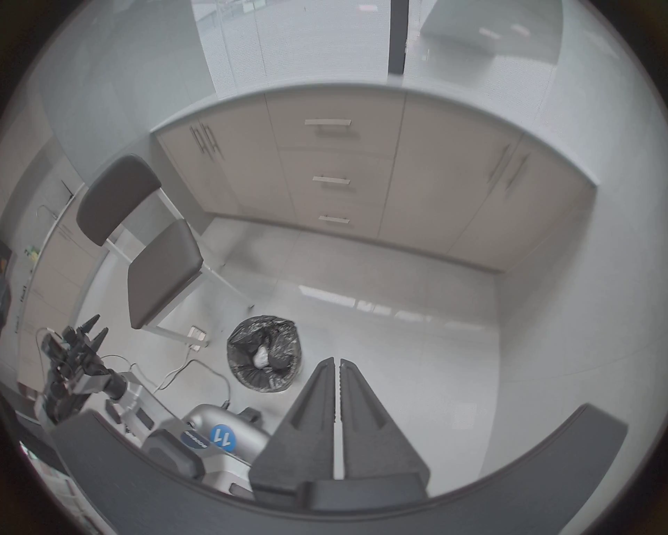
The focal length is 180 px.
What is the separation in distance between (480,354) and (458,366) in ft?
0.502

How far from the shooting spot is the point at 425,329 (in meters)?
0.797

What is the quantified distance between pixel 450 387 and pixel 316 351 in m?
0.660

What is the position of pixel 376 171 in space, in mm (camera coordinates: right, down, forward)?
(157, -352, 599)

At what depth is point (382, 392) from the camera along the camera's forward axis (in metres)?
0.675

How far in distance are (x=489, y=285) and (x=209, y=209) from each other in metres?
1.923

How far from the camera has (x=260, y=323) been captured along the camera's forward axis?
568 millimetres

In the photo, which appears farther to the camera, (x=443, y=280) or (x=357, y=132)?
(x=443, y=280)

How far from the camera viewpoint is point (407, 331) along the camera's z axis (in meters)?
0.801

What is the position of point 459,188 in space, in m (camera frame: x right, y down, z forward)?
(0.456, -0.286, 0.534)

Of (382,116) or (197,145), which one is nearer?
(382,116)

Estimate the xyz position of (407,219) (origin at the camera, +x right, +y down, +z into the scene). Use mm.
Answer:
(329, -214, 753)

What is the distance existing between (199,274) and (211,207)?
0.802m

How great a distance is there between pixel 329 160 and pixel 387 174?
0.220 m

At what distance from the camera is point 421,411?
24.27 inches

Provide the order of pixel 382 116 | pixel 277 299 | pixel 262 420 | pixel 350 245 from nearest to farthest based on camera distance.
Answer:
1. pixel 382 116
2. pixel 262 420
3. pixel 277 299
4. pixel 350 245

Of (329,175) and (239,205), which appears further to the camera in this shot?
(239,205)

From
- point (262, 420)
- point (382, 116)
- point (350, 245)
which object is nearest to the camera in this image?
point (382, 116)

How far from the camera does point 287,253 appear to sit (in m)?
1.055

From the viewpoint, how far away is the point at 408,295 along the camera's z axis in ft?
2.911

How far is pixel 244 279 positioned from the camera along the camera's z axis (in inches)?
38.71

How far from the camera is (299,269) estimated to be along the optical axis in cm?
99.9

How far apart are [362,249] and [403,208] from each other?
38.9cm
